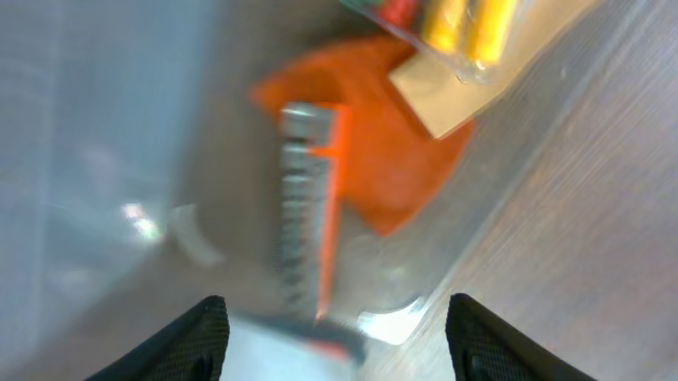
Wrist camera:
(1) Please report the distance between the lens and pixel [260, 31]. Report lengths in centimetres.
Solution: 15.3 centimetres
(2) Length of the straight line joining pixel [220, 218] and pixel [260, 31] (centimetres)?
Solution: 10.1 centimetres
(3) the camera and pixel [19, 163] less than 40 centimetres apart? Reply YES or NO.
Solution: YES
